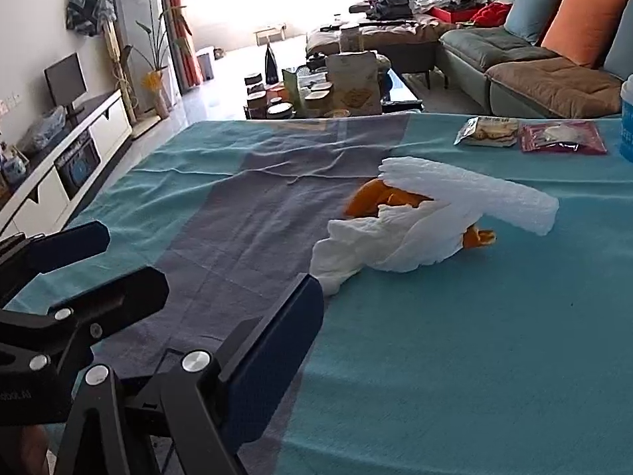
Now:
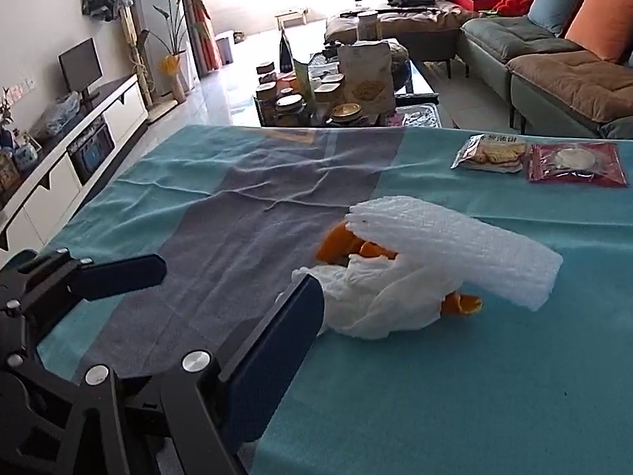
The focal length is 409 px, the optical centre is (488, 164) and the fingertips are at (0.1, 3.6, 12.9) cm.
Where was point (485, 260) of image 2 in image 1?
[498, 193]
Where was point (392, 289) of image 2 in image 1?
[422, 224]
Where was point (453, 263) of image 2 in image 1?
[473, 197]
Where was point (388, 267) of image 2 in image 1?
[415, 209]
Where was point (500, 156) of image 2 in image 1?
[497, 132]
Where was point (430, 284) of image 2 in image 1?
[454, 217]
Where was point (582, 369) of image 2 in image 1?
[584, 283]
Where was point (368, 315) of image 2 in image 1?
[401, 247]
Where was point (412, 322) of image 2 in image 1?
[440, 251]
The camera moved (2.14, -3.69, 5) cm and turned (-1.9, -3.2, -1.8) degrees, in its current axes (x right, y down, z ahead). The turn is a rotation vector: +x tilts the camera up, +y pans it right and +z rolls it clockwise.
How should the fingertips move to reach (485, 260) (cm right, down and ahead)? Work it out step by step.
In image 1: (498, 193)
Lens distortion: small
Corrected for the turn = (498, 193) rotated by (1.9, 3.2, 1.8) degrees = (520, 180)
Parallax in y = 180 - 260 = -80 px
Pixels from centre = 180 - 164 = 16 px
Depth = (focal length * move down - pixels from centre * move ahead) / parallax = (409 * (-3.69) - 16 * 5) / (-80) = (-1509.21 - 80) / (-80) = -1589.21 / (-80) = 19.9 cm
Right of the camera = (x - centre x) * depth / focal length = (485 - 488) * 19.9 / 409 = -0.1 cm
Down from the camera = (y - centre y) * depth / focal length = (260 - 164) * 19.9 / 409 = 4.7 cm
Offset = (right, down, depth) - fingertips = (-0.1, 4.7, 19.9) - (0.1, 3.6, 12.9) = (-0.2, 1.1, 7.0) cm
Between the fingers? no
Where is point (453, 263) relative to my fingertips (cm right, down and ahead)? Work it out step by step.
In image 1: (473, 197)
Lens distortion: small
Corrected for the turn = (473, 197) rotated by (1.9, 3.2, 1.8) degrees = (495, 183)
Parallax in y = 183 - 263 = -80 px
Pixels from centre = 183 - 164 = 19 px
Depth = (focal length * move down - pixels from centre * move ahead) / parallax = (409 * (-3.69) - 19 * 5) / (-80) = (-1509.21 - 95) / (-80) = -1604.21 / (-80) = 20.1 cm
Right of the camera ~ -1.7 cm
Down from the camera ~ 5.0 cm
Offset = (right, down, depth) - fingertips = (-1.7, 5.0, 20.1) - (0.1, 3.6, 12.9) = (-1.8, 1.4, 7.2) cm
Between the fingers? no
